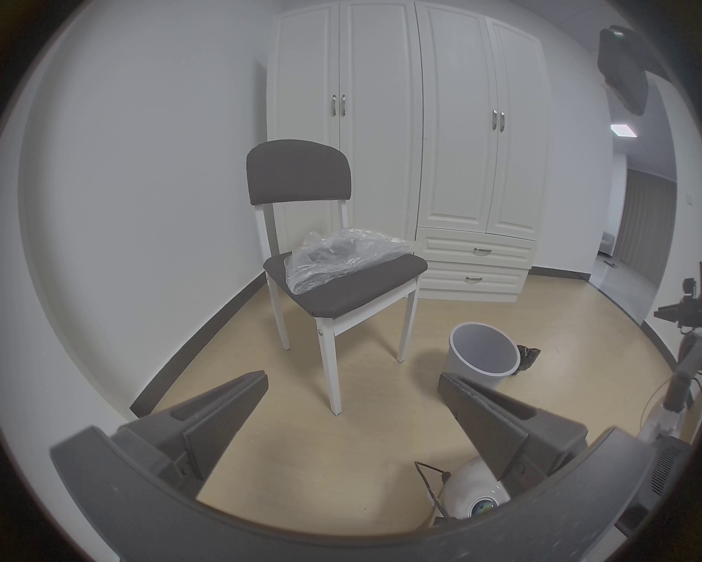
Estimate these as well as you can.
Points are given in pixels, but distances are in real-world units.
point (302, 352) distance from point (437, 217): 92.3 cm.
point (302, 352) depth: 77.9 cm.
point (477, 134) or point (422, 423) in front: Point (422, 423).
